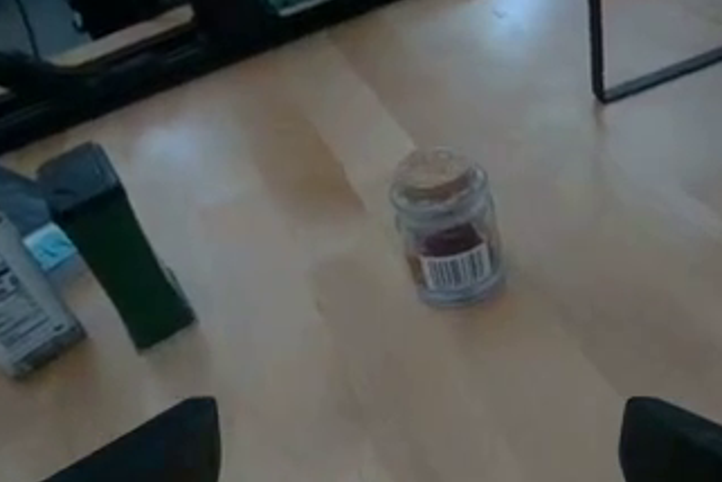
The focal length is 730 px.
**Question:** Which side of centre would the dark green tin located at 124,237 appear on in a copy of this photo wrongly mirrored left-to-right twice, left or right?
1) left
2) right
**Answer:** 1

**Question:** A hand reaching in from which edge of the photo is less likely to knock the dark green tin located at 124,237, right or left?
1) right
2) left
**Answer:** 1

